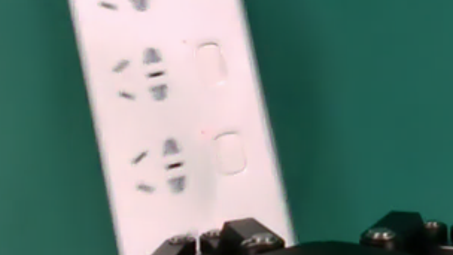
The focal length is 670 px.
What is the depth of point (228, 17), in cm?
31.2
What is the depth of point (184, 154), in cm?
30.4
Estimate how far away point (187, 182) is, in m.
0.303
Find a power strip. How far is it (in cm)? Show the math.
Location: (176, 97)
Edge pixels: (90, 102), (257, 69)
Apparent size = √((257 - 90)² + (102 - 69)²) = 170 px
Real size ≈ 7.7 cm
Distance = focal length · real size / apparent size = 670 · 7.7 / 170 = 30.3 cm
